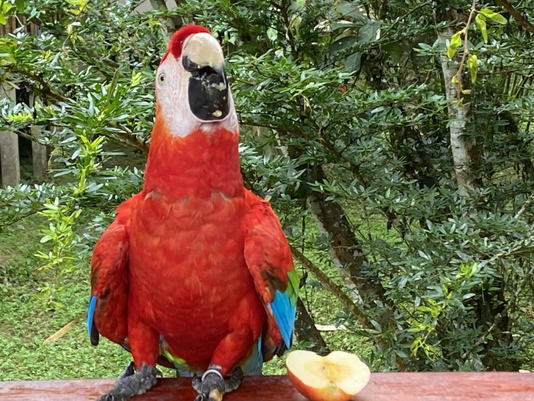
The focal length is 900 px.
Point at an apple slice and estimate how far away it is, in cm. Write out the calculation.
Location: (327, 375)
Edge pixels: (286, 369), (368, 381)
Span in pixels = √((368 - 286)² + (381 - 369)²) = 83 px
Real span ≈ 6.8 cm
Distance = focal length × real span / span in pixels = 900 × 6.8 / 83 = 73.7 cm
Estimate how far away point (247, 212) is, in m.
0.77
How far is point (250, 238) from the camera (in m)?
0.76
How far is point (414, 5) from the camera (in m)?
1.07
